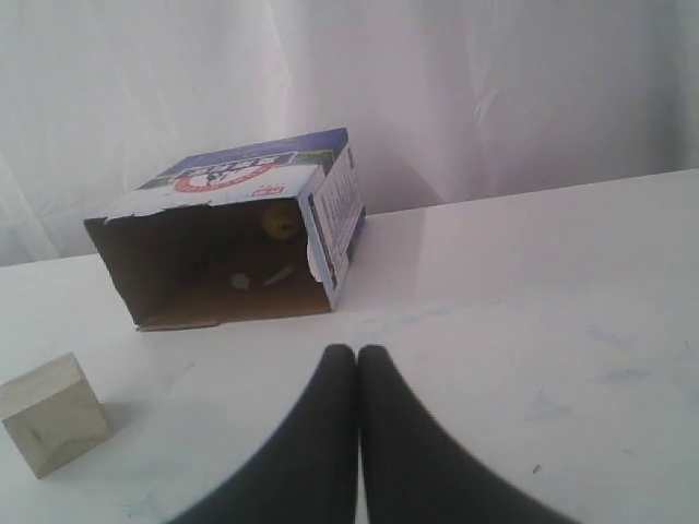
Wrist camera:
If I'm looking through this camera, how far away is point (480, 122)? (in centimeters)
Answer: 71.7 cm or so.
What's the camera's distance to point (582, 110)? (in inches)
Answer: Estimated at 27.2 in.
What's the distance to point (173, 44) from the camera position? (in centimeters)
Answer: Its depth is about 72.3 cm.
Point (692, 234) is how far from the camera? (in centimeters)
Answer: Somewhere near 57.4 cm.
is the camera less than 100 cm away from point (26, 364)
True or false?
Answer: true
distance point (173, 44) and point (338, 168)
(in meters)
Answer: About 0.298 m, straight-line.
